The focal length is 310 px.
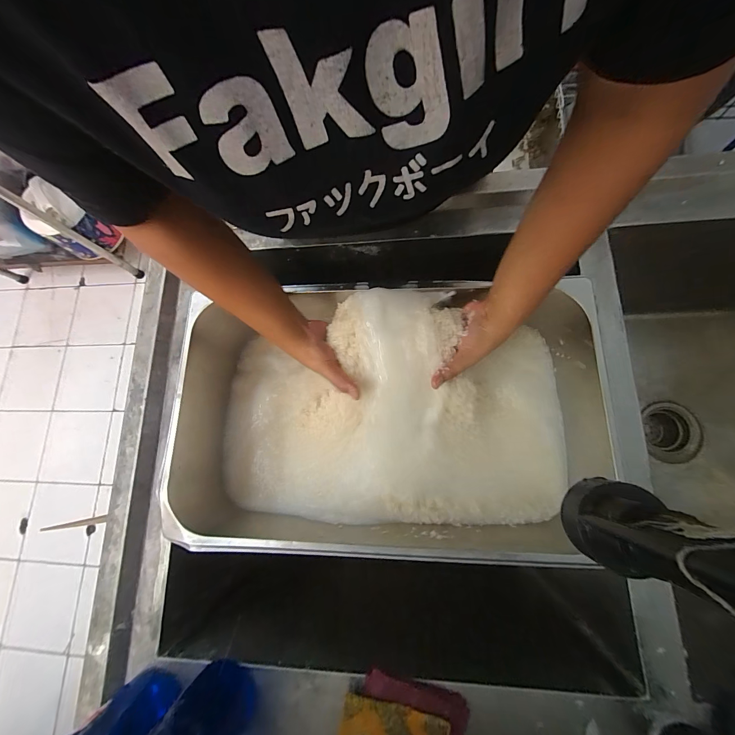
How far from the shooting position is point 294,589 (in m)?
0.511

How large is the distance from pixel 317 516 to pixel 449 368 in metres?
0.270

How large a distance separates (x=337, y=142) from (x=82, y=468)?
1.627 meters

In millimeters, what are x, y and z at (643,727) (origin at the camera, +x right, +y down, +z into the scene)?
(257, 335, 291)

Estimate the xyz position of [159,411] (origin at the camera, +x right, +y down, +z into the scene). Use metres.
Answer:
(-0.267, 0.056, 0.404)

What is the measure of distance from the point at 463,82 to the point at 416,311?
0.245 m

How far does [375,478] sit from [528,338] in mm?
302

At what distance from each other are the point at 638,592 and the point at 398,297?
39.0cm

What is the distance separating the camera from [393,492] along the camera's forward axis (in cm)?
41.1

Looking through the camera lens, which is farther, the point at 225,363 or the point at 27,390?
the point at 27,390

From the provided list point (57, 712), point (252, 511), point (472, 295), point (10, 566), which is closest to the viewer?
point (472, 295)

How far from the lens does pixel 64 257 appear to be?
133.2cm

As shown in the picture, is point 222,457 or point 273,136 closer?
point 273,136

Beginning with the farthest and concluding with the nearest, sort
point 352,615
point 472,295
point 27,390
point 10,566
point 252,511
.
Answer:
point 27,390
point 10,566
point 352,615
point 252,511
point 472,295

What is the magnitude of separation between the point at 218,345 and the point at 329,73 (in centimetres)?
39.5

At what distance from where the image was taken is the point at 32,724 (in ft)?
3.419

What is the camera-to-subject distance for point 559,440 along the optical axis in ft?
1.375

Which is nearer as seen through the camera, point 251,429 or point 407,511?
point 407,511

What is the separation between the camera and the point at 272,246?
450mm

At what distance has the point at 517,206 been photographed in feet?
1.361

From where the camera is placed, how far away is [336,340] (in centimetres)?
41.1

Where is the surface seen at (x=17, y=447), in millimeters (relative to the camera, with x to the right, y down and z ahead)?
(-1457, 331, 1305)

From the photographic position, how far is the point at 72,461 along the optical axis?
1255 mm
